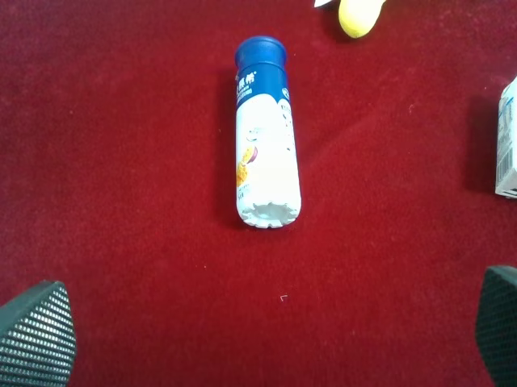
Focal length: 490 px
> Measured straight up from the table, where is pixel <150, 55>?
About 0.0 cm
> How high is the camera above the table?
About 35.3 cm
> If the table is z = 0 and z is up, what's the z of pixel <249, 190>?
About 4.4 cm
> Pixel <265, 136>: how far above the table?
About 4.8 cm
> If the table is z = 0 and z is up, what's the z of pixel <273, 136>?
About 4.7 cm
